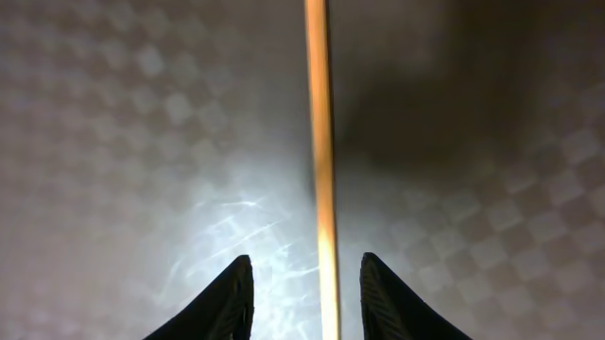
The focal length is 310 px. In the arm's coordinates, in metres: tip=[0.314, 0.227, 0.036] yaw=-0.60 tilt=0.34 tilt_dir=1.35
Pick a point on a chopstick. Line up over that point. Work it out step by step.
Chopstick: at (321, 170)
Spot straight below the gripper: (313, 233)
Gap right in the image ≈ 0.003 m
Gap up in the image ≈ 0.029 m
Image right, in the arm's axes = (cos(yaw), sin(yaw)) = (cos(-0.60), sin(-0.60)) = (0.825, -0.565)
Image up, in the arm's axes = (-sin(yaw), cos(yaw)) = (0.565, 0.825)
Move = gap right × image right + gap up × image up = 0.003 × (0.825, -0.565) + 0.029 × (0.565, 0.825) = (0.019, 0.022) m
New position = tip + move = (0.314, 0.227) + (0.019, 0.022) = (0.333, 0.249) m
Distance to move = √(0.019² + 0.022²) = 0.029 m
Lined up before the move (within 0.02 m)? 0.029 ≥ 0.02, so no
